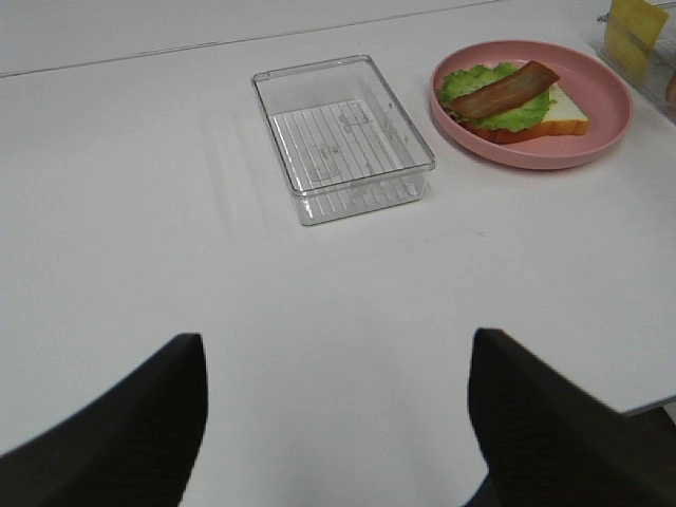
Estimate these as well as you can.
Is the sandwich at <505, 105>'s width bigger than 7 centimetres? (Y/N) Y
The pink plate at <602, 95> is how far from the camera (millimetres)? ~578 millimetres
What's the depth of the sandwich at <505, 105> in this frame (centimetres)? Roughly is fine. ~54 centimetres
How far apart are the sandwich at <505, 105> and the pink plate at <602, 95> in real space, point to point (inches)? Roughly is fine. ~5 inches
